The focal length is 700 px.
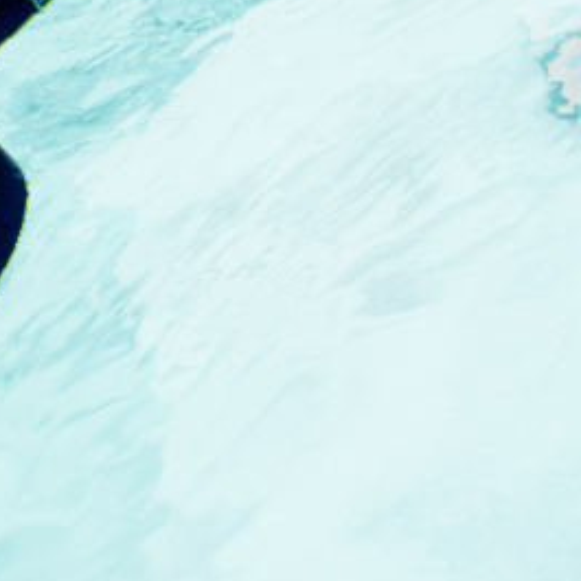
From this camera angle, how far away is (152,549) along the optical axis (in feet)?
21.1

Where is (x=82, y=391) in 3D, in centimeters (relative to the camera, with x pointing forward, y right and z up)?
(742, -203, -97)

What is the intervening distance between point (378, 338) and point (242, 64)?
661 cm

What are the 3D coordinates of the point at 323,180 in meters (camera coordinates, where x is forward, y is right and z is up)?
(8.55, 0.45, 1.37)

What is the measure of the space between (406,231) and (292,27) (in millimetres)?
5777

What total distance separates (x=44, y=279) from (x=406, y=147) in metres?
4.21

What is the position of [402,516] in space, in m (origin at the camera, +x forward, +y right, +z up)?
(5.47, 0.90, -1.72)

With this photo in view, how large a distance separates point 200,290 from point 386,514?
12.3ft

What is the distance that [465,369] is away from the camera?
19.6 feet

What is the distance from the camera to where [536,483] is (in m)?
5.11

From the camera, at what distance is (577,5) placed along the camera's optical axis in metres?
8.00

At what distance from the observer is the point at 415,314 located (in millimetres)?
6605

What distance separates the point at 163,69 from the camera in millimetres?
12756

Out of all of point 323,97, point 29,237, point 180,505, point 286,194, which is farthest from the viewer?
point 323,97

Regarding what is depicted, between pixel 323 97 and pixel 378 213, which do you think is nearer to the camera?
pixel 378 213

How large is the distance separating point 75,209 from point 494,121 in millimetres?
6377

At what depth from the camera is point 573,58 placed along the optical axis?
24.5 ft

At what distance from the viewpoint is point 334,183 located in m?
8.42

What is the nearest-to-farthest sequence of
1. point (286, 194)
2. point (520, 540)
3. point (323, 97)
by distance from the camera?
point (520, 540), point (286, 194), point (323, 97)

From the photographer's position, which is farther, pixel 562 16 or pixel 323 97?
pixel 323 97

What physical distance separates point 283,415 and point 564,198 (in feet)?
11.2

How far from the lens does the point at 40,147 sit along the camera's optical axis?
11791mm
